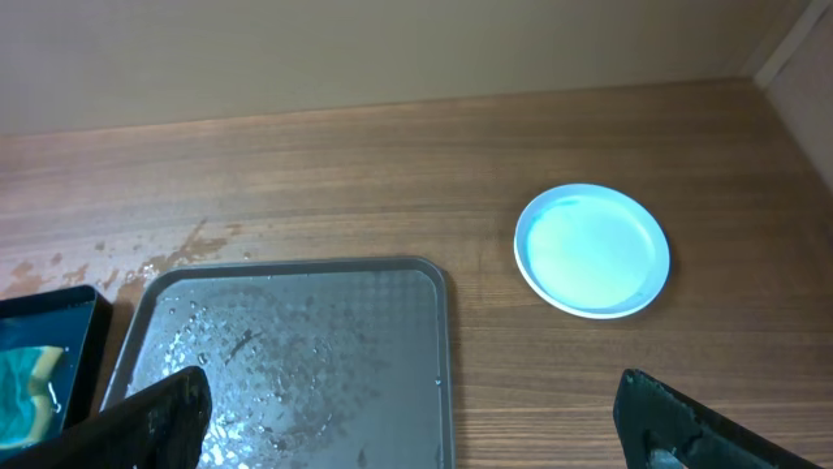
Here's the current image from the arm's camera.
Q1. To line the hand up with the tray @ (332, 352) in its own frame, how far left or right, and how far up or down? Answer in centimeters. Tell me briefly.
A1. The gripper should go 9.9 centimetres left and 27.0 centimetres down.

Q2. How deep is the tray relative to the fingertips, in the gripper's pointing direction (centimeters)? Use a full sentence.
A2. Depth-wise, along the approach, the tray lies in front of the fingers by 32.9 centimetres.

